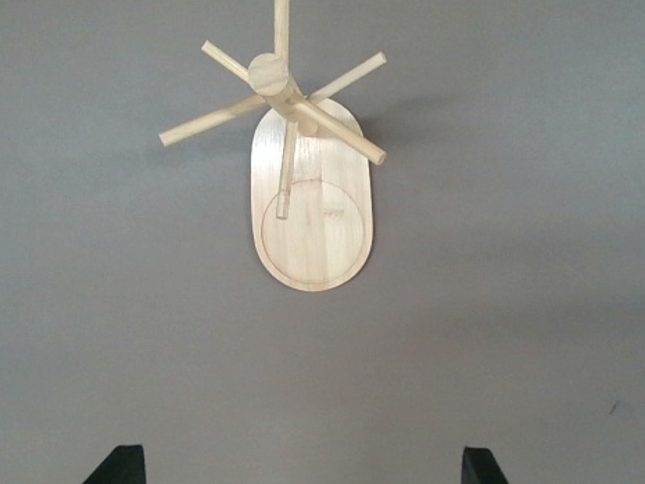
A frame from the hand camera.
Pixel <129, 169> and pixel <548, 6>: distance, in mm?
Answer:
502 mm
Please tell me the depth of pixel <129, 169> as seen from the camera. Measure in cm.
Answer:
63.3 cm
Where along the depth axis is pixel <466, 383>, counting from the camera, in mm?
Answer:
638 mm
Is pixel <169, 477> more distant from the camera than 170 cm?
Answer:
No
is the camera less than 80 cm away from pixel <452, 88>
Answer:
Yes
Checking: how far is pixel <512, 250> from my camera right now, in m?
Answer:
0.619 m
